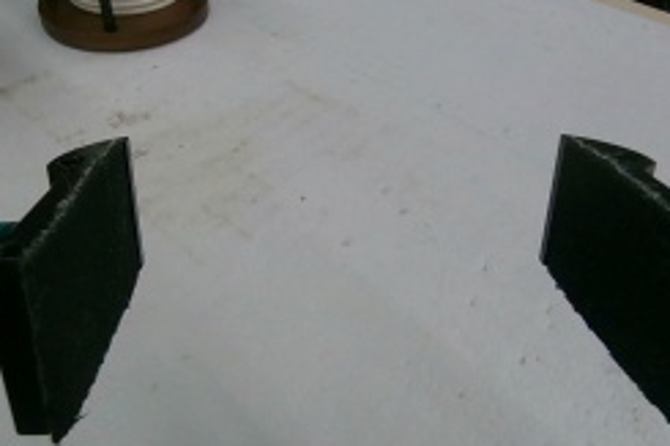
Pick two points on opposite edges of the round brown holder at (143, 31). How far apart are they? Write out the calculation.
Real size ≈ 9.8 cm
Opposite edges: (42, 21), (206, 10)
Size in pixels = √((206 - 42)² + (21 - 10)²) = 164 px
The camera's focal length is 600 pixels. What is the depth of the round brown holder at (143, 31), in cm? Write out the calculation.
Distance from the camera = focal length × real size / size in pixels = 600 × 9.8 / 164 = 35.9 cm
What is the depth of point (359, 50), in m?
0.362
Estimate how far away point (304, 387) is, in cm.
19.7
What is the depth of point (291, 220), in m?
0.254
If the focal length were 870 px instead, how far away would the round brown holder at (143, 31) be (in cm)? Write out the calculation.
Distance from the camera = focal length × real size / size in pixels = 870 × 9.8 / 164 = 52.0 cm
